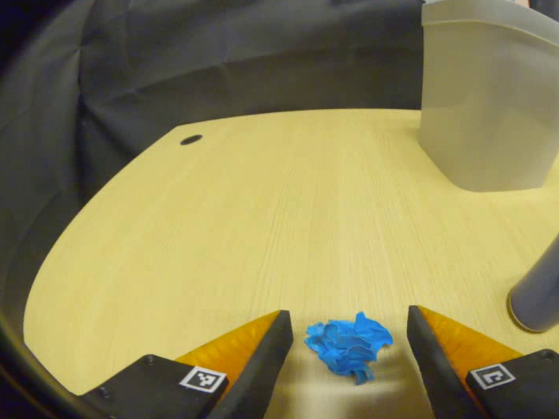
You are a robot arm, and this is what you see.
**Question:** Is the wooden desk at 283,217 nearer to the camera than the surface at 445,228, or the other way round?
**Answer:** surface at 445,228

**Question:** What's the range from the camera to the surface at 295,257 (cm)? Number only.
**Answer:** 24.4

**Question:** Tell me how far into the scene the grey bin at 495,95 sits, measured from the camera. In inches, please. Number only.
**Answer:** 6.9

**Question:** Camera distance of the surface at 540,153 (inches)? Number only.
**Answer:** 7.8

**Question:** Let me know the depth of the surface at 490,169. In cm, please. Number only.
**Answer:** 23.6

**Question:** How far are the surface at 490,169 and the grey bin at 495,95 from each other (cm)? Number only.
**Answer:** 11.4

